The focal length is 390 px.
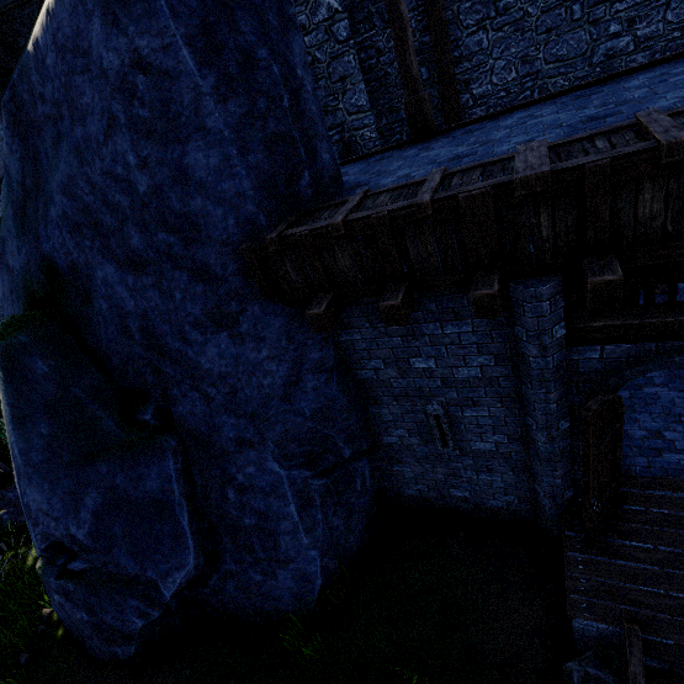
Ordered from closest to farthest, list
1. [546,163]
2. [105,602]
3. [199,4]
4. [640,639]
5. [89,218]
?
[546,163]
[640,639]
[199,4]
[89,218]
[105,602]

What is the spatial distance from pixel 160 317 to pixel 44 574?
5.30 metres

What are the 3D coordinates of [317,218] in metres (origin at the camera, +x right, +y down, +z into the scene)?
(-0.34, -1.62, 5.20)

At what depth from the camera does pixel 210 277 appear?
5654 millimetres

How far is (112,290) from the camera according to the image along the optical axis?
6.17 meters

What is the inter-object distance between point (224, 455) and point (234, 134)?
4.75m

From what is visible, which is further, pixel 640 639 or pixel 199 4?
pixel 199 4

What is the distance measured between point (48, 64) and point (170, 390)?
5248 millimetres

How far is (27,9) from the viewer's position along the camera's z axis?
7043 mm

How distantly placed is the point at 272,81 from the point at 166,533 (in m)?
7.06

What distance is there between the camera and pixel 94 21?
16.4 feet

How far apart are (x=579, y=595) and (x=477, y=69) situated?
10.1 meters

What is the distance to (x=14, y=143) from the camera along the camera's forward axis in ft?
22.8

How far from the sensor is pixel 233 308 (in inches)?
226

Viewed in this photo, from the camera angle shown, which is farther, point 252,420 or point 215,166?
point 252,420

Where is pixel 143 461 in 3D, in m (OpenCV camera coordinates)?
(-3.26, 1.96, 6.30)

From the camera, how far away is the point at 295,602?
6.79m

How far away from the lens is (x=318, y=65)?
846 centimetres

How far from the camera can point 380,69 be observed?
959 centimetres

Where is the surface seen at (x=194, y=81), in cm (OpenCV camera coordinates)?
(-195, -340, 508)

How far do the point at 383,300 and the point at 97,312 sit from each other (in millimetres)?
4984

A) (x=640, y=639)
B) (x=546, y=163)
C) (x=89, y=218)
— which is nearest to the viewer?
(x=546, y=163)

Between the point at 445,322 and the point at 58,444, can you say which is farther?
the point at 58,444
